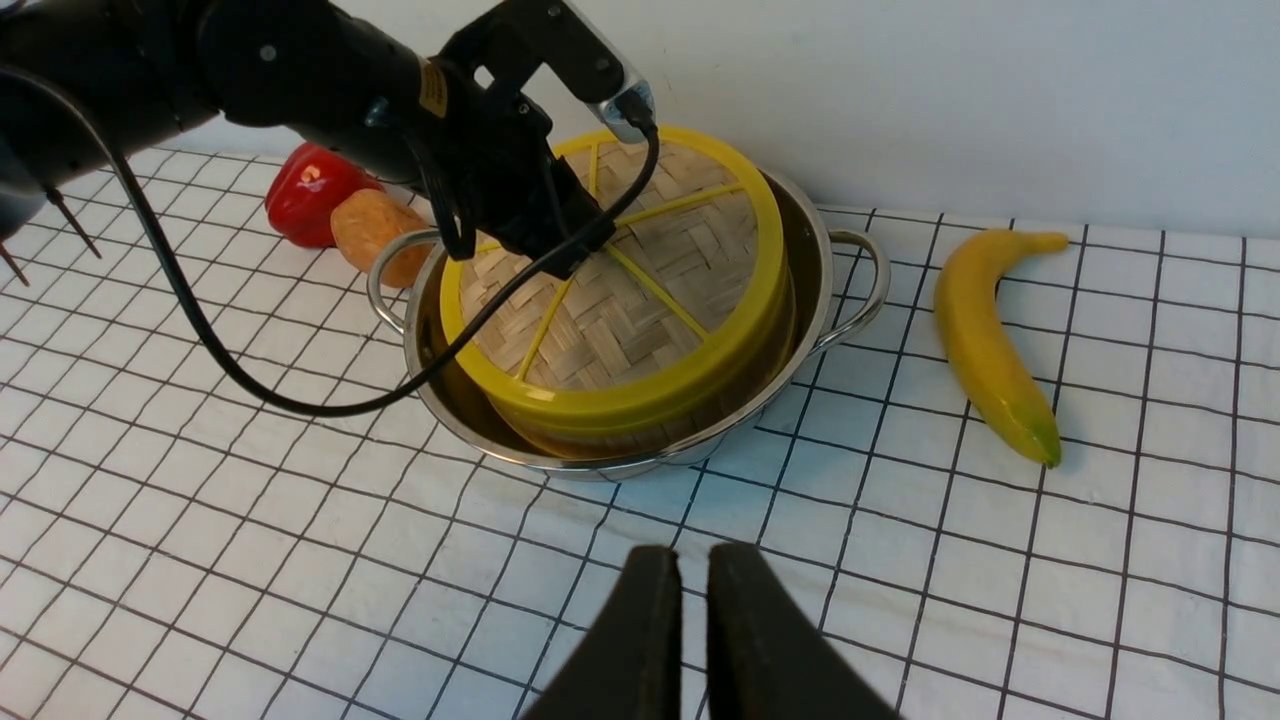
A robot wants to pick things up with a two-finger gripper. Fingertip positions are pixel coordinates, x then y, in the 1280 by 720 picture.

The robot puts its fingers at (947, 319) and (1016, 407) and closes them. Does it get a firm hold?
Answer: No

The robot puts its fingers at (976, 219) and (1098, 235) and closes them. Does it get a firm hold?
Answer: No

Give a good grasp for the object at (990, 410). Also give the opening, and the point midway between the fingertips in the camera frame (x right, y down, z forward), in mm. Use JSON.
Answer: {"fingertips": [[916, 332], [1024, 339]], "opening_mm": 65, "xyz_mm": [199, -26, 585]}

